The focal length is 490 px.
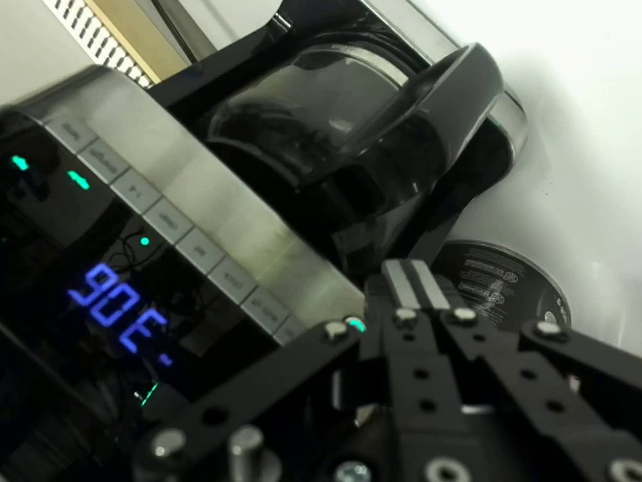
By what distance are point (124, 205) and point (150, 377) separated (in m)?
0.061

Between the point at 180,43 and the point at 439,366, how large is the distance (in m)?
0.548

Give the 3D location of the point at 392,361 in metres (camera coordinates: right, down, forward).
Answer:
(0.015, 0.026, 0.104)

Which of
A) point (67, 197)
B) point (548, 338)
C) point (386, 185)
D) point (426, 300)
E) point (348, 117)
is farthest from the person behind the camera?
point (348, 117)

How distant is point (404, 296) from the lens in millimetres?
144

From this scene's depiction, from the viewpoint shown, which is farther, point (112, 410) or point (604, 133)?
point (604, 133)

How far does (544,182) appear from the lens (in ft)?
1.238

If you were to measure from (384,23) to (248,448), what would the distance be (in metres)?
0.303

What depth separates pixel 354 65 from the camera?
1.000 feet

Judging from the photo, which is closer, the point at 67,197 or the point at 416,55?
the point at 67,197

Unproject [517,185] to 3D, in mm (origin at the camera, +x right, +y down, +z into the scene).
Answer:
(156, -44, 389)

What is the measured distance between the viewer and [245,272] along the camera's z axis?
183 mm

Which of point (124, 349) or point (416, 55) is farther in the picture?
point (416, 55)

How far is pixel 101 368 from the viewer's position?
0.503 ft

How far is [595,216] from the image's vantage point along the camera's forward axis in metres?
0.373

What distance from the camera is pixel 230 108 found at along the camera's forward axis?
280 mm

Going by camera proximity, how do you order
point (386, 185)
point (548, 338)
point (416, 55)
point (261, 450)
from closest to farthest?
point (261, 450) → point (548, 338) → point (386, 185) → point (416, 55)

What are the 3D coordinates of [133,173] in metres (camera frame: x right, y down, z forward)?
(-0.070, -0.025, 0.183)

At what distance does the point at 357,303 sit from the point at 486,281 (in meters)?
0.233

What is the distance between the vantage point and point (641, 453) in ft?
0.252

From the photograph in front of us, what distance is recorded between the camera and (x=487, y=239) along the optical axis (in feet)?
1.422

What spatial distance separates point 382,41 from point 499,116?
91mm
